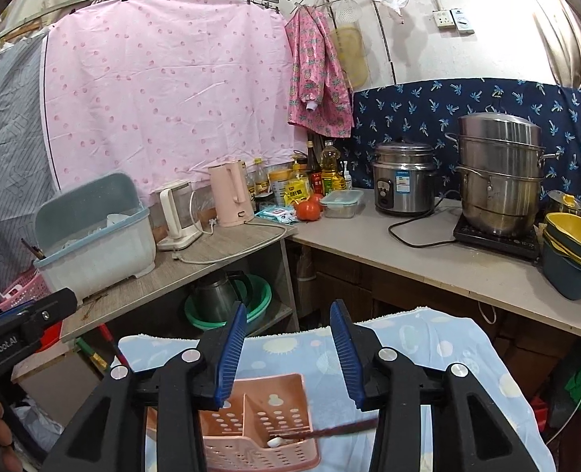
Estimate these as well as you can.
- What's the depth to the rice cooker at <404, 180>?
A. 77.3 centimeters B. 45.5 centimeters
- A
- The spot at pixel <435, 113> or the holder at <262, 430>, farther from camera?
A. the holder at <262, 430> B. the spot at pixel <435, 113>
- B
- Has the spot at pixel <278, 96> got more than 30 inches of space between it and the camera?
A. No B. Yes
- B
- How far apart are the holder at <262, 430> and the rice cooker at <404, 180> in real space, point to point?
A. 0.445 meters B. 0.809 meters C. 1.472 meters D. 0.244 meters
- B
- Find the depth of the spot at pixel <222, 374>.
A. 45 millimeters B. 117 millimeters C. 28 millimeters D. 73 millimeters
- D
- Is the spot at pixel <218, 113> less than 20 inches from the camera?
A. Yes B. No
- B
